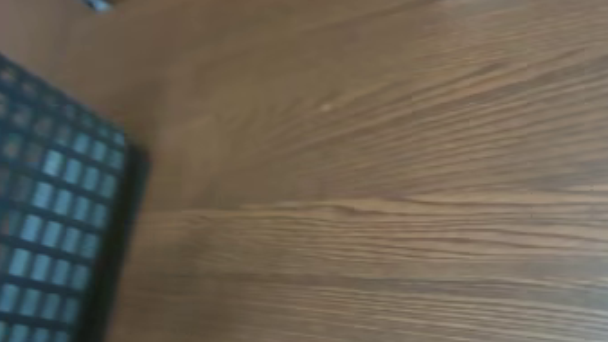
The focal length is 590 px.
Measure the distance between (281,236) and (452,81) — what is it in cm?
22.4

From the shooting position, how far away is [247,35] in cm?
76.4

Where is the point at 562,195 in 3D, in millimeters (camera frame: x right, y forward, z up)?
(192, 409, -18)

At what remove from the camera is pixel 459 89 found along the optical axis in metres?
0.510

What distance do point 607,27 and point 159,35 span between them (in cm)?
65.9

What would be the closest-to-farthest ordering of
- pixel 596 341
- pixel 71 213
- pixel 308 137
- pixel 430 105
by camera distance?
1. pixel 596 341
2. pixel 430 105
3. pixel 308 137
4. pixel 71 213

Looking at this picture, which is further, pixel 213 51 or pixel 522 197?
pixel 213 51

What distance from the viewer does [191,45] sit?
84.3cm

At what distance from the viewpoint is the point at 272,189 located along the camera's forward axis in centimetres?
62.3

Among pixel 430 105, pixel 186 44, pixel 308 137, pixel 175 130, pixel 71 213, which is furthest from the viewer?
pixel 186 44

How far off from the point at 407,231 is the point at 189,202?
0.306m

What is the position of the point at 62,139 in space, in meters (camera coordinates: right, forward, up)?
(-0.255, 0.684, 0.033)

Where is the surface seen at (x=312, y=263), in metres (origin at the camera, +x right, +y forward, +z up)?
(0.009, 0.548, -0.087)

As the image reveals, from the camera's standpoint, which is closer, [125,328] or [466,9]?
[466,9]

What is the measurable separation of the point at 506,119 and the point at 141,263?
464mm

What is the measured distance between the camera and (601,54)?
0.430 metres

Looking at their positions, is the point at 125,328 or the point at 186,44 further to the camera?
the point at 186,44

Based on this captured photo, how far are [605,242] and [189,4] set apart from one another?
69.7cm

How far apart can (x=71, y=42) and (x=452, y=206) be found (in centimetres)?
86.6

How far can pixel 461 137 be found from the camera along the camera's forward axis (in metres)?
0.489

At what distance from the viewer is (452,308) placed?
0.435 m

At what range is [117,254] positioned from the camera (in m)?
0.742

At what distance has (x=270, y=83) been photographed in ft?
2.280
